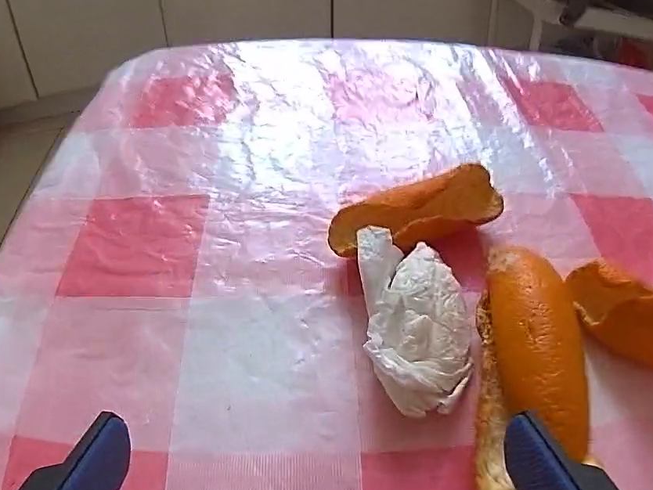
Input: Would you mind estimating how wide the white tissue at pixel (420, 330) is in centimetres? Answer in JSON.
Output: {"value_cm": 2.9}
